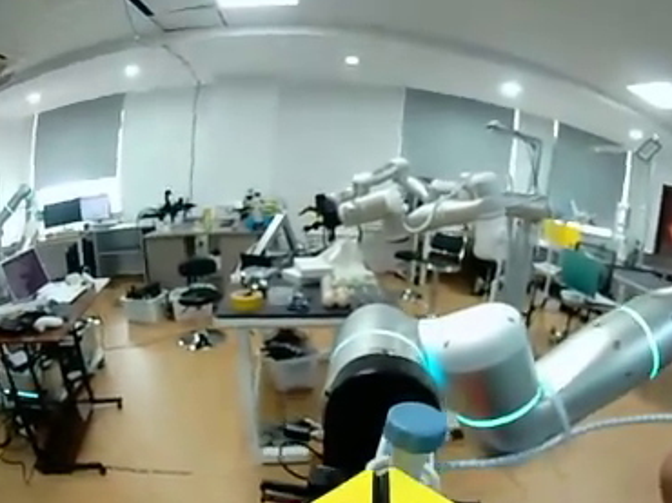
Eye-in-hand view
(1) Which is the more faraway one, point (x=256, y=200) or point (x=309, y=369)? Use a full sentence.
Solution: Given point (x=256, y=200) and point (x=309, y=369), the farther one from the lens is point (x=256, y=200).
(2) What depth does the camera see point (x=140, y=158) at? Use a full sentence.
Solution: Relative to the camera, point (x=140, y=158) sits at a depth of 4.52 metres.
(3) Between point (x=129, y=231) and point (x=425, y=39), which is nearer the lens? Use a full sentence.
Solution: Of the two, point (x=425, y=39) and point (x=129, y=231), the one nearest the camera is point (x=425, y=39).
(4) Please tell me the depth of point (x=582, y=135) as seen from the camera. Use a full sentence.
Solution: In this image, the depth of point (x=582, y=135) is roughly 5.11 metres.
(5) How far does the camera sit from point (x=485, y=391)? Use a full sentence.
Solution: As far as I can tell, point (x=485, y=391) is 0.32 metres from the camera.
